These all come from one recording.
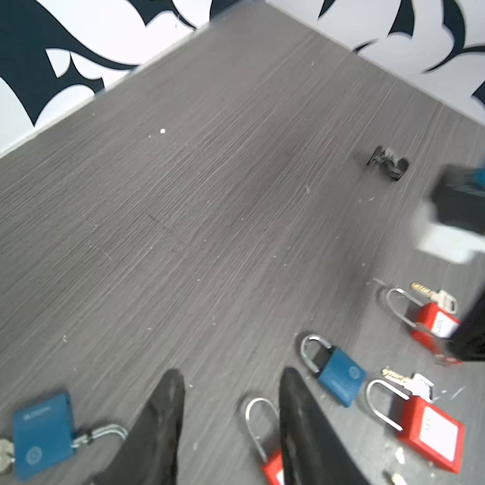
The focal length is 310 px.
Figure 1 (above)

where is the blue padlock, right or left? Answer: right
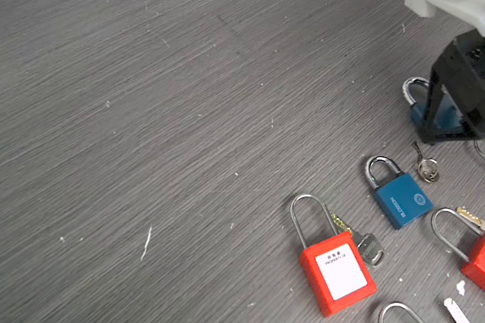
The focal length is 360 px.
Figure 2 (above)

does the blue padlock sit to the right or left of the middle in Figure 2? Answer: right
